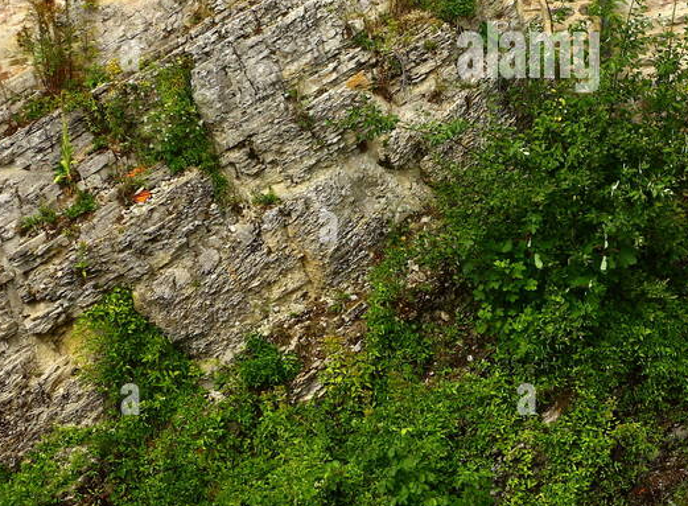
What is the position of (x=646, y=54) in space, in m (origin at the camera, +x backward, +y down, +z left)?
(-8.52, -1.39, -2.13)

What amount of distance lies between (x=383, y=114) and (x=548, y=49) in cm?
126

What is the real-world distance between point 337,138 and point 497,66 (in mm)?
1237

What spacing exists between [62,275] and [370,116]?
230 cm

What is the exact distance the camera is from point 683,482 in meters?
7.76

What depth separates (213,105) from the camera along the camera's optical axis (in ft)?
28.4

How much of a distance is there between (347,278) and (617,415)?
204 centimetres

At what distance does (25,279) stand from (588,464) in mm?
3923

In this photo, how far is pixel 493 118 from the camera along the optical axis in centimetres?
859

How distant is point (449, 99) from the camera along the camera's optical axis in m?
8.62

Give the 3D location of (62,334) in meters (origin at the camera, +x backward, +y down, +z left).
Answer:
(-8.80, 0.53, 1.86)

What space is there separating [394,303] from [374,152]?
1.05m

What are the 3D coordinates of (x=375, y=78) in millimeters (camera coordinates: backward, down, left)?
(-8600, -1207, -217)

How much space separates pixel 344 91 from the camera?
28.0 ft

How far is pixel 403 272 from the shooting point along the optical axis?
8486 millimetres

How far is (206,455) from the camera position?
835cm

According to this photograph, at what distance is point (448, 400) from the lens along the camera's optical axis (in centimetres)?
803

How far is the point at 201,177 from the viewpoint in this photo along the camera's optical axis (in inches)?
341
